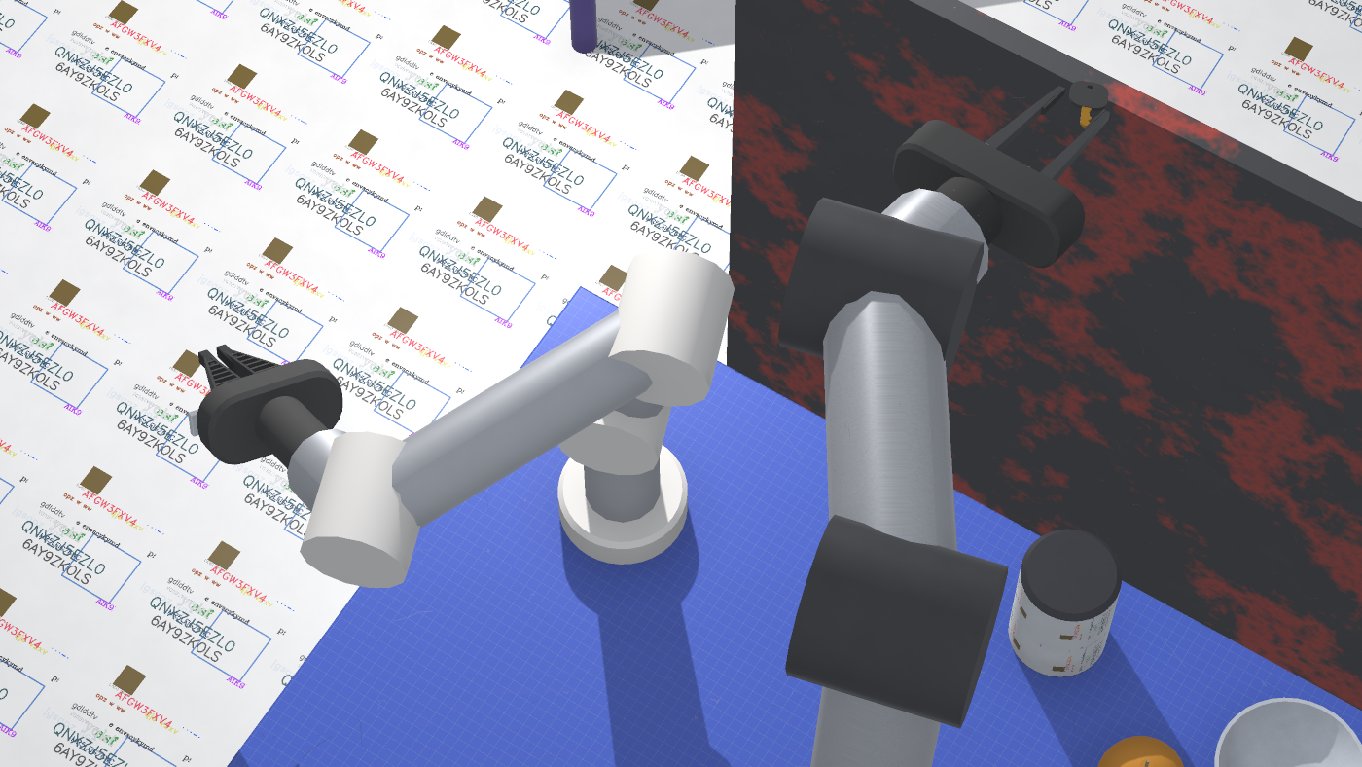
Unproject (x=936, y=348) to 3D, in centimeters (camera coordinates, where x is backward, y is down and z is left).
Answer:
(-212.2, -2.2, -16.2)

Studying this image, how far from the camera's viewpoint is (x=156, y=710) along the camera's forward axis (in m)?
3.204

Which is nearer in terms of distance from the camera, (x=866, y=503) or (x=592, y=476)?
(x=866, y=503)

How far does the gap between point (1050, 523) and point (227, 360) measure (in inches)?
37.42

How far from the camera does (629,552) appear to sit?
2.533m

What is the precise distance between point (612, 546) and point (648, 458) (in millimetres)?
145

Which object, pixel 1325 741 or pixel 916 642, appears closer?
pixel 916 642

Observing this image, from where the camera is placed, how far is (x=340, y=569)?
2299 millimetres

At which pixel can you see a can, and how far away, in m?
[1064, 602], 2.420 m

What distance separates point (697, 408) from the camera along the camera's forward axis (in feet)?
8.597

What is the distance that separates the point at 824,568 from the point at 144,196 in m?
1.667

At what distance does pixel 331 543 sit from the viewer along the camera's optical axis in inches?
89.13

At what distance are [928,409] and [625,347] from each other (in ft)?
0.904

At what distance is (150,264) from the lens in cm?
344.1

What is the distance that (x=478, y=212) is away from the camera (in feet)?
11.387

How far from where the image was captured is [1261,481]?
284.7 cm

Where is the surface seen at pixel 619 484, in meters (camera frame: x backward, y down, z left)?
(-2.478, 0.075, 0.046)

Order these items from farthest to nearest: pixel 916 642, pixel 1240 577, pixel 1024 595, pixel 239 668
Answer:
pixel 239 668, pixel 1240 577, pixel 1024 595, pixel 916 642
